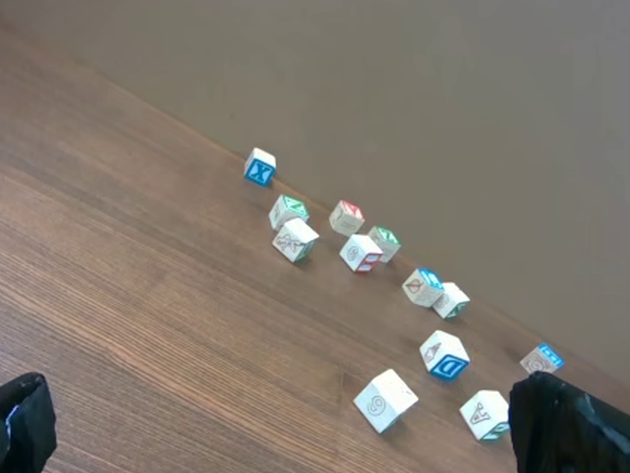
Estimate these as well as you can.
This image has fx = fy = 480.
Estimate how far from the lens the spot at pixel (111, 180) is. 42.6 cm.
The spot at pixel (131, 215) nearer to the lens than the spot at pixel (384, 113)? Yes.
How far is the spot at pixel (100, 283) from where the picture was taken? 32.4 cm.
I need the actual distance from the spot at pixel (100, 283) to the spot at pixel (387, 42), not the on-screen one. 40.7 cm.
